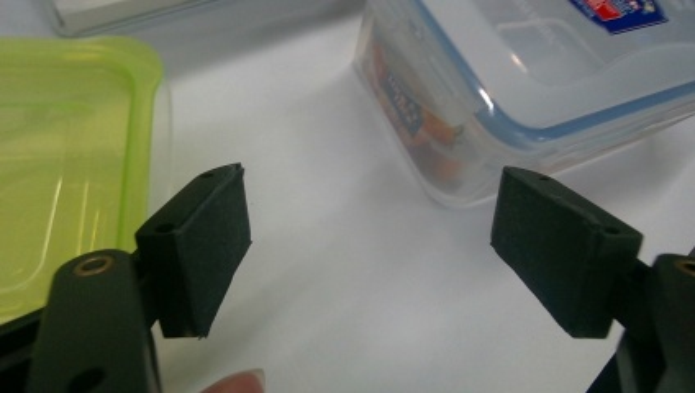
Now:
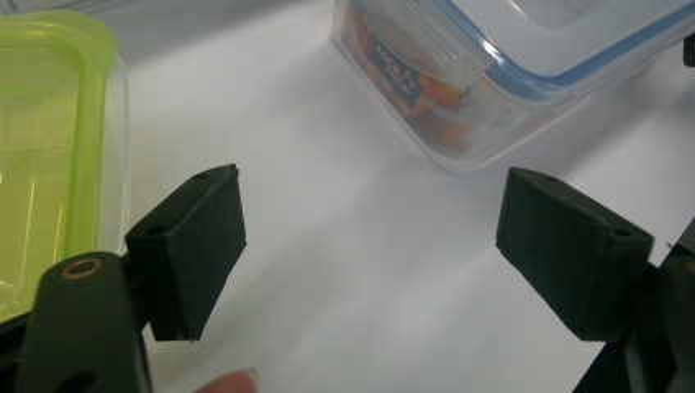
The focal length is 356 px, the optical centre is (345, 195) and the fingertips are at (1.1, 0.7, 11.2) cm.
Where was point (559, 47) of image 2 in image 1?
[550, 103]
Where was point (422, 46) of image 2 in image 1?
[425, 83]
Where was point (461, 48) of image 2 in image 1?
[456, 89]
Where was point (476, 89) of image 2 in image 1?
[467, 129]
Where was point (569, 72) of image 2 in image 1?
[555, 128]
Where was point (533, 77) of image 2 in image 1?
[518, 127]
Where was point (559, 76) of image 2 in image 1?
[544, 129]
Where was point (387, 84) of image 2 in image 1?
[394, 112]
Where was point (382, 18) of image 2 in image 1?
[394, 52]
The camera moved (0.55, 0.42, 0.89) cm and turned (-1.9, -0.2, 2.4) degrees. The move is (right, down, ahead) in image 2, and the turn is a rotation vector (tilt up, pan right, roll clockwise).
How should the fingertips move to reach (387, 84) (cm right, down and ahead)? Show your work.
In image 1: (394, 112)
Lens distortion: small
Corrected for the turn = (394, 112) rotated by (1.9, 0.2, -2.4) degrees = (392, 97)
Disparity in y = 97 − 84 = 13 px
Pixels from centre = 97 − 195 = -98 px
Depth = (focal length × move down − pixels from centre × move ahead) ÷ disparity = (356 × 0.42 − (-98) × 0.89) ÷ 13 = (149.52 − (-87.22)) ÷ 13 = 236.74 ÷ 13 = 18.2 cm
Right of the camera = (x − centre x) × depth ÷ focal length = (387 − 345) × 18.2 ÷ 356 = 2.1 cm
Down from the camera = (y − centre y) × depth ÷ focal length = (84 − 195) × 18.2 ÷ 356 = -5.7 cm
Offset = (right, down, depth) − fingertips = (2.1, -5.7, 18.2) − (1.1, 0.7, 11.2) = (1.0, -6.4, 7.0) cm
If I closed now, would that point be between the fingertips? no
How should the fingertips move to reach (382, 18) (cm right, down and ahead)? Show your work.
In image 1: (394, 52)
Lens distortion: small
Corrected for the turn = (394, 52) rotated by (1.9, 0.2, -2.4) degrees = (390, 36)
Disparity in y = 36 − 18 = 18 px
Pixels from centre = 36 − 195 = -159 px
Depth = (focal length × move down − pixels from centre × move ahead) ÷ disparity = (356 × 0.42 − (-159) × 0.89) ÷ 18 = (149.52 − (-141.51)) ÷ 18 = 291.03 ÷ 18 = 16.2 cm
Right of the camera = (x − centre x) × depth ÷ focal length = (382 − 345) × 16.2 ÷ 356 = 1.7 cm
Down from the camera = (y − centre y) × depth ÷ focal length = (18 − 195) × 16.2 ÷ 356 = -8.1 cm
Offset = (right, down, depth) − fingertips = (1.7, -8.1, 16.2) − (1.1, 0.7, 11.2) = (0.6, -8.8, 5.0) cm
If I closed now, would that point be between the fingertips? no
